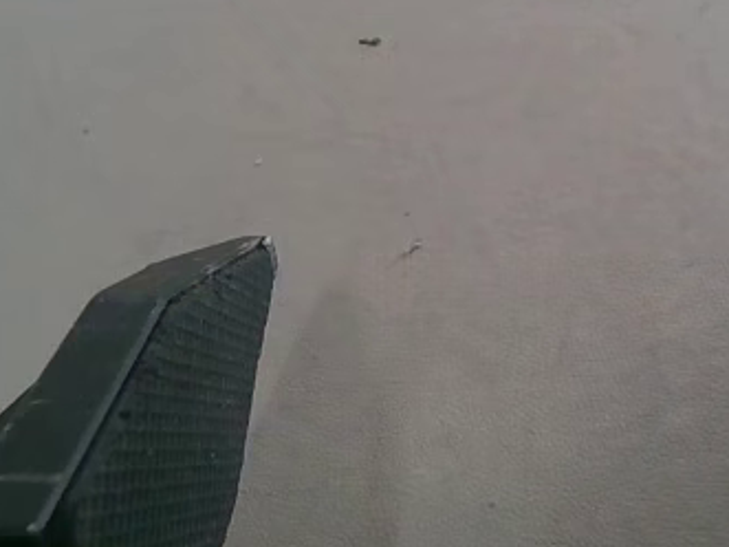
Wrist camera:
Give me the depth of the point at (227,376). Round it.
That's 3 inches.
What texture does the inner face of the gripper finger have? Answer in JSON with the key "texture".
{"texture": "rows of small raised bumps or ridges in a grid"}
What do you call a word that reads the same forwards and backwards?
It is called a palindrome.
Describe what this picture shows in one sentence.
A dark gripper finger reaches in from the lower left over a pale greyish surface dotted with a few small specks of debris.
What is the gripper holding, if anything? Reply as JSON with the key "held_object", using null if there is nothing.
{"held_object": null}
